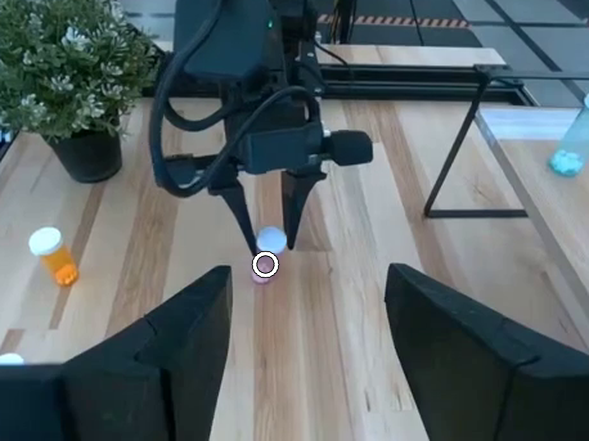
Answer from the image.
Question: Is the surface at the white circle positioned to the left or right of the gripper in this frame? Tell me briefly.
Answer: Pretty sure it's left.

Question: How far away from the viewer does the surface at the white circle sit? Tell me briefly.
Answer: 396 millimeters from the camera.

